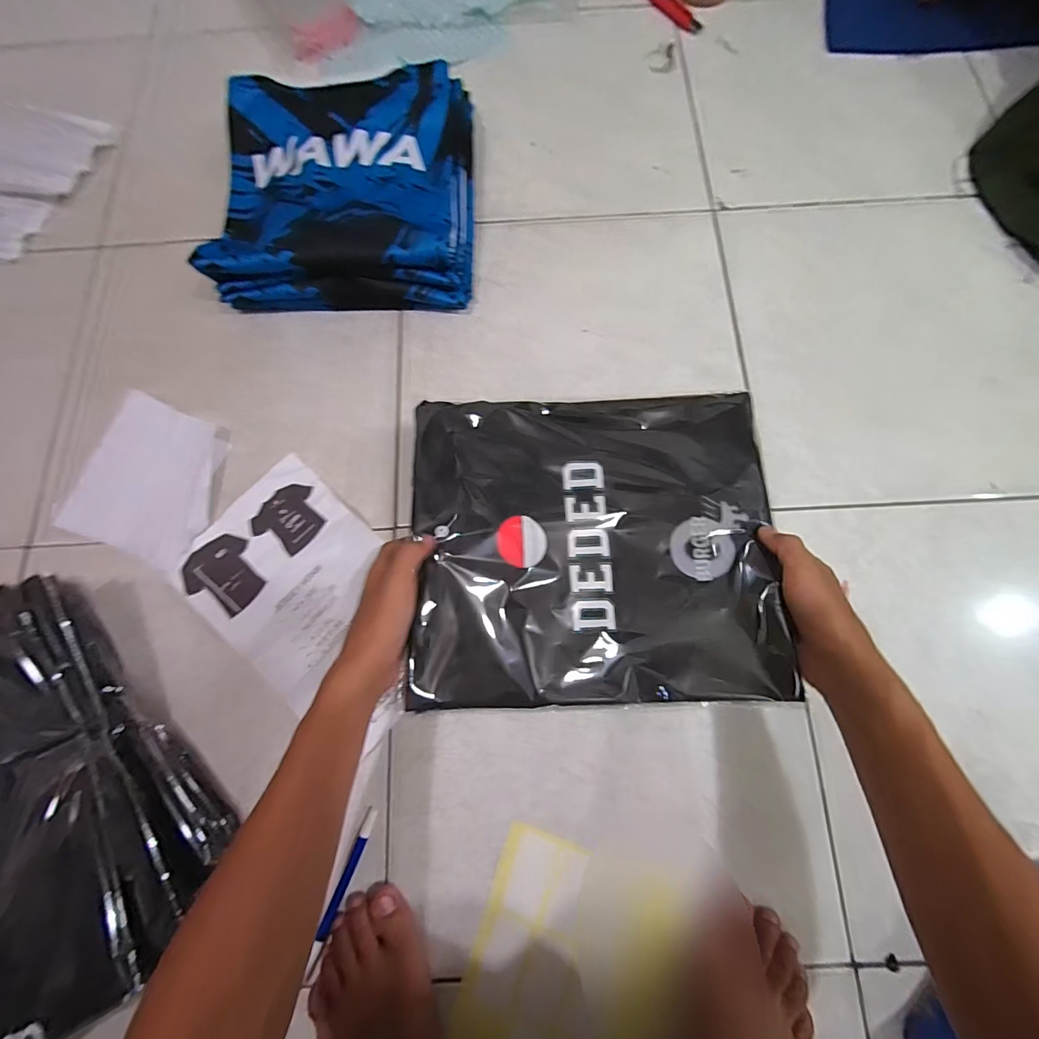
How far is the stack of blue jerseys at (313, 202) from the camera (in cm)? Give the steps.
Opposite edges: (188, 260), (473, 258)
True span parallel to the image plane ≈ 35.1 cm
Span in the image = √((473 - 188)² + (260 - 258)²) = 285 px
Focal length ≈ 460 px
Depth = focal length · true span / span in the image = 460 · 35.1 / 285 = 56.7 cm
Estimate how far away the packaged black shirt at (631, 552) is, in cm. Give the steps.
Opposite edges: (406, 651), (795, 651)
True span parallel to the image plane ≈ 34.6 cm
Span in the image = 795 - 406 = 389 px
Depth = focal length · true span / span in the image = 460 · 34.6 / 389 = 40.9 cm
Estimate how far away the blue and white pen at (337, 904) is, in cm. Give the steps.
Opposite edges: (375, 808), (304, 984)
True span parallel to the image plane ≈ 16.9 cm
Span in the image = √((375 - 304)² + (984 - 808)²) = 190 px
Depth = focal length · true span / span in the image = 460 · 16.9 / 190 = 40.9 cm
